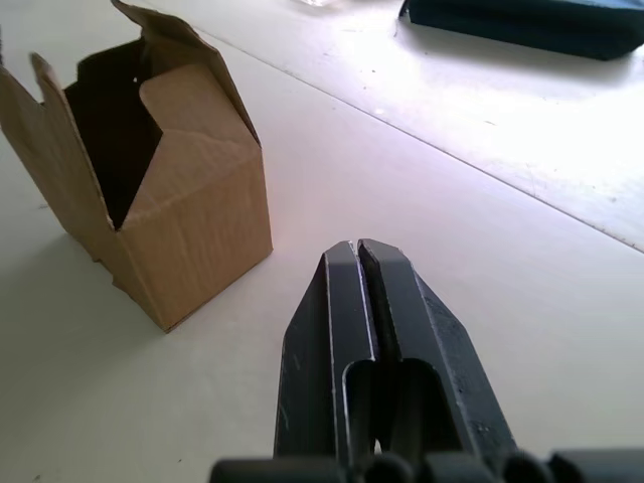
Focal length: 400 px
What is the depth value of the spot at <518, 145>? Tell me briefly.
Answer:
Depth: 10 inches.
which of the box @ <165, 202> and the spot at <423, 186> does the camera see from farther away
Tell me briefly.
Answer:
The spot at <423, 186> is further away.
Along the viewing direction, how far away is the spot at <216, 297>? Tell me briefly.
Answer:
It's about 7 inches away.
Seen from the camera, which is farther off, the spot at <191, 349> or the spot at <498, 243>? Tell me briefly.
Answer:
I think the spot at <498, 243>.
